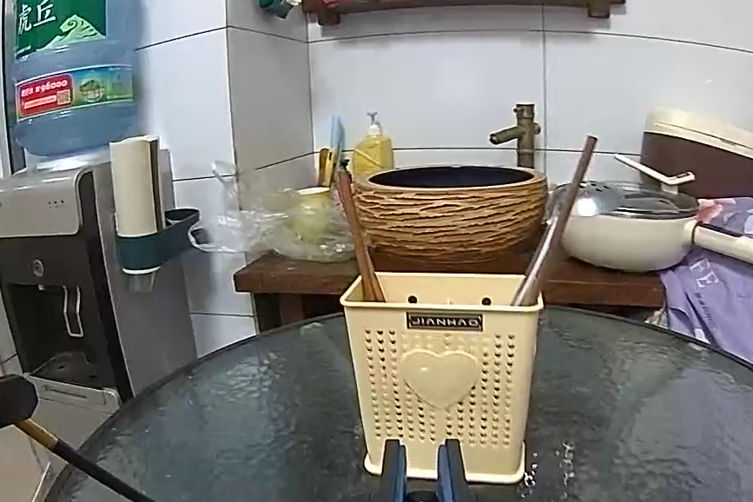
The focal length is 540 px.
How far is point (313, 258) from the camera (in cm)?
103.1
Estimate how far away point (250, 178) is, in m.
1.052
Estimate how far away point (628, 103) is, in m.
1.171
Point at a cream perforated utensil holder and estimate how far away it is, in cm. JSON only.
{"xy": [443, 371], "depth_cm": 39.2}
